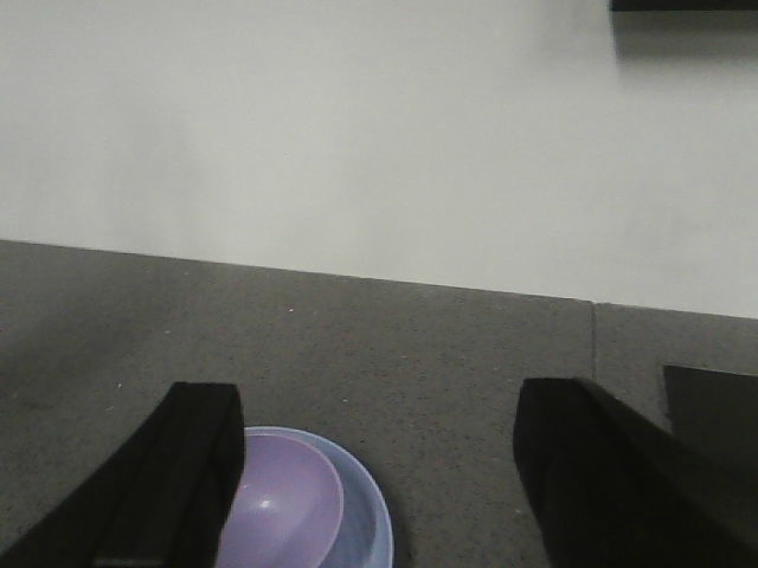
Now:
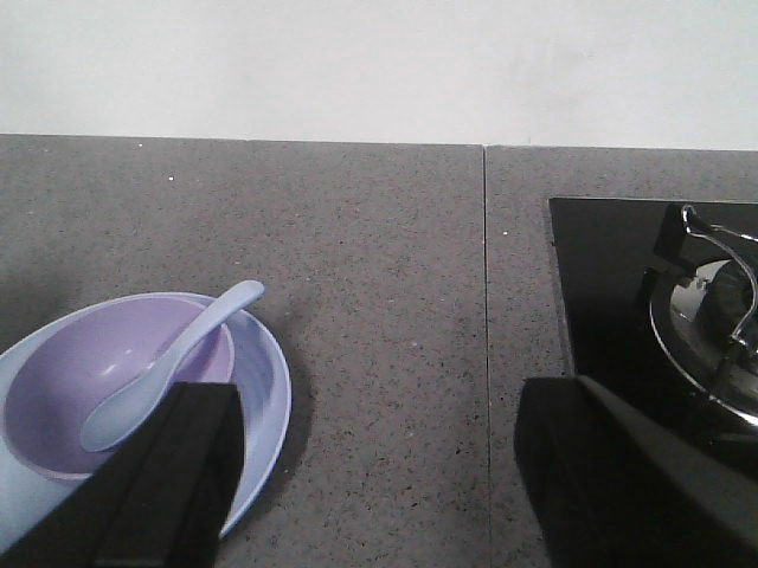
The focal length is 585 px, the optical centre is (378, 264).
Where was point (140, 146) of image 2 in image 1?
[266, 276]
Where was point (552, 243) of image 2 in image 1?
[666, 414]
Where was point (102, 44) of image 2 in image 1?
[249, 189]
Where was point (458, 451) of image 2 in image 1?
out of view
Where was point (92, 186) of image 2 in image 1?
[222, 311]
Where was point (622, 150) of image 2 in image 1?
[741, 320]
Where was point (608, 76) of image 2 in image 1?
[725, 247]
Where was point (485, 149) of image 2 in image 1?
[594, 306]
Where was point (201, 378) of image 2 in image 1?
[306, 521]
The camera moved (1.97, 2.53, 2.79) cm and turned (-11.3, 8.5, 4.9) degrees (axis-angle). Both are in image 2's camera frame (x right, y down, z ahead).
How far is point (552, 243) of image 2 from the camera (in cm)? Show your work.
In image 1: (666, 414)
Lens distortion: small
Corrected for the turn = (666, 414) rotated by (11.3, -8.5, -4.9) degrees = (565, 271)
Disparity in y = 271 - 243 = 28 px
Pixels from centre = 271 - 264 = 7 px
Depth = (focal length * move down - pixels from centre * move ahead) / disparity = (585 * 2.53 - 7 * 2.79) / 28 = (1480.05 - 19.53) / 28 = 1460.52 / 28 = 52.2 cm
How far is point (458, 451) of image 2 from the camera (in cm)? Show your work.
In image 1: out of view, so can't triangulate
Depth ~ 37.4 cm
